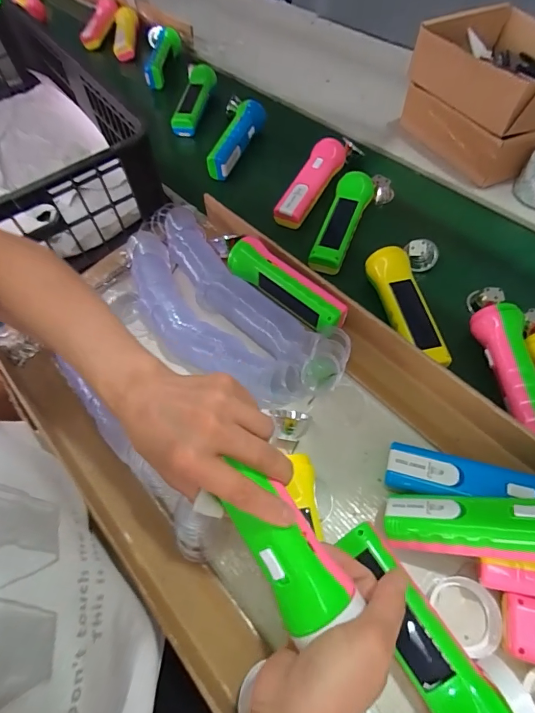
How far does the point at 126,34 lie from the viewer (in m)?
0.97

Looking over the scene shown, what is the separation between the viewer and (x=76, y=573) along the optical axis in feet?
0.85

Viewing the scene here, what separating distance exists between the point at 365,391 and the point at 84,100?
68.7 centimetres

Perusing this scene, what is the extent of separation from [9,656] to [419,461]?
1.042 ft

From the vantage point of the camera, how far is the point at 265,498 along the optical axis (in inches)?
10.10

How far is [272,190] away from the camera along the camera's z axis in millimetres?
676

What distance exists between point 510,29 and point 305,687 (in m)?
0.89

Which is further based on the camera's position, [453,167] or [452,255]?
[453,167]

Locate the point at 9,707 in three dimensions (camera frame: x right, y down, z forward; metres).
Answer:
(-0.122, 0.167, 0.190)

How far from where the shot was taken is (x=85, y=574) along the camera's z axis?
10.44 inches

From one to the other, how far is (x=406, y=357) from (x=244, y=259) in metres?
0.22

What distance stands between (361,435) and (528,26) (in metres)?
0.71

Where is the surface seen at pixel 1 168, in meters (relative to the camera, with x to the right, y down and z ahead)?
(-0.471, -0.332, 0.695)

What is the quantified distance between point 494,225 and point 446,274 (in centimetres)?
12.2

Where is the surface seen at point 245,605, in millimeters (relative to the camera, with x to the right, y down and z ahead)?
(-20, 215, 350)

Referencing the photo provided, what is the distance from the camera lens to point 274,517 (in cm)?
25.9

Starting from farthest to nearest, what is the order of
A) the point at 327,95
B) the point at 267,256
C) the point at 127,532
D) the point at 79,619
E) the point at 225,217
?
the point at 327,95
the point at 225,217
the point at 267,256
the point at 127,532
the point at 79,619

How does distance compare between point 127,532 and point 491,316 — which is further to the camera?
point 491,316

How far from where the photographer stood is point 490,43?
0.66 metres

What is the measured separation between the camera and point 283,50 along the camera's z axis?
3.024 ft

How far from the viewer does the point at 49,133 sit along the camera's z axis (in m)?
0.73

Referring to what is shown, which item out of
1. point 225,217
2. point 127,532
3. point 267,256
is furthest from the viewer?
point 225,217
